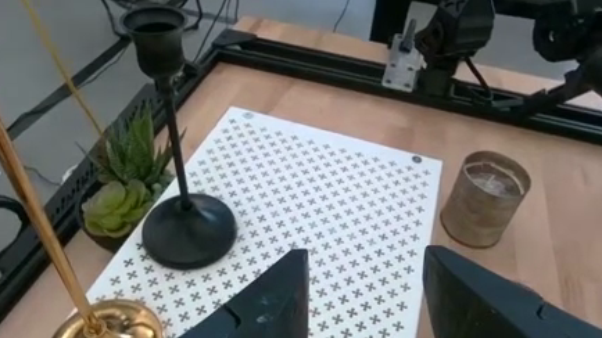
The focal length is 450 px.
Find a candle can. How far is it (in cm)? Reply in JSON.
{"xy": [491, 186], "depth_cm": 50.0}
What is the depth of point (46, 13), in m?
2.482
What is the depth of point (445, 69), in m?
0.698
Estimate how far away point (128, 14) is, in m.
0.219
